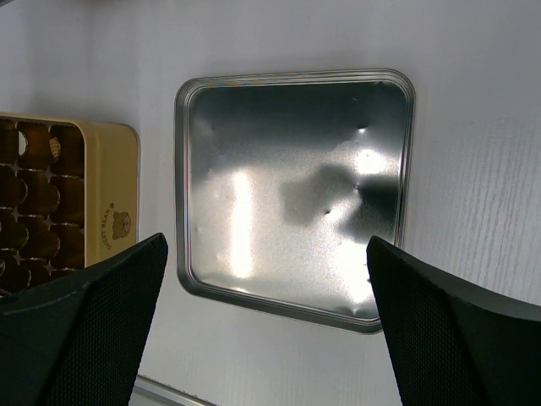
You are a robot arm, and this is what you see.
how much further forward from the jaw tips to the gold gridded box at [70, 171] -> approx. 11.9 cm
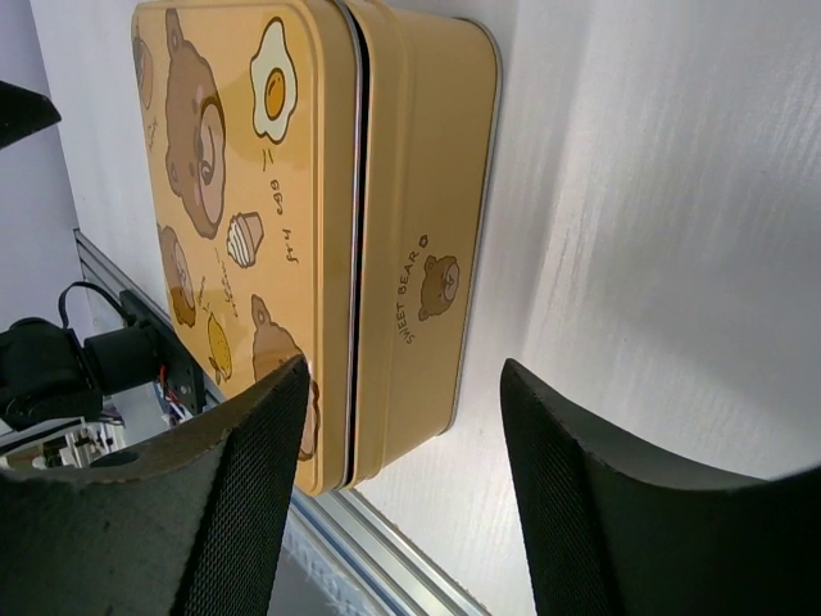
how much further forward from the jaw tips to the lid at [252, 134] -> approx. 6.8 cm
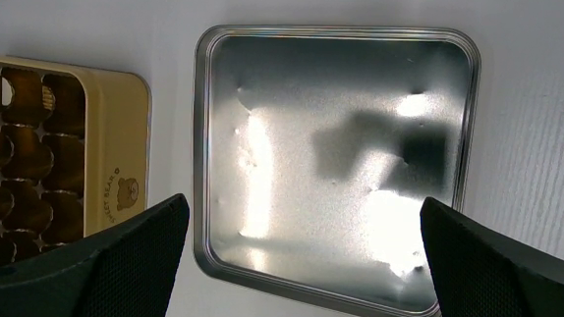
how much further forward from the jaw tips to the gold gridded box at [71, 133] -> approx. 10.6 cm
